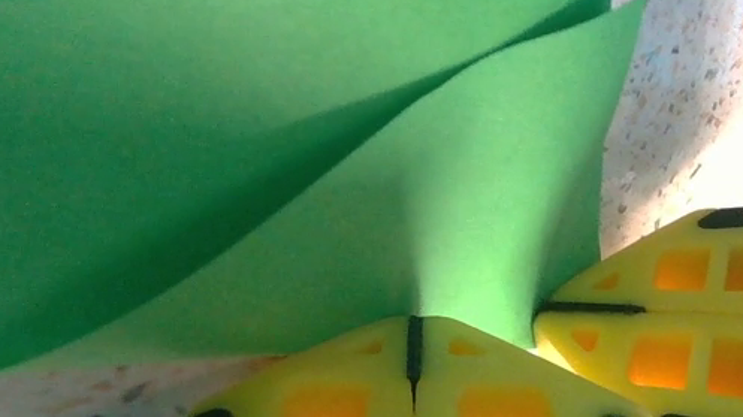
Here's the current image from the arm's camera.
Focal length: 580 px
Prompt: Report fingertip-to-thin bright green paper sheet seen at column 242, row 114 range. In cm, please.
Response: 5.2

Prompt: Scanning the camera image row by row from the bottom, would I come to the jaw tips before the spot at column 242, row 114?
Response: yes

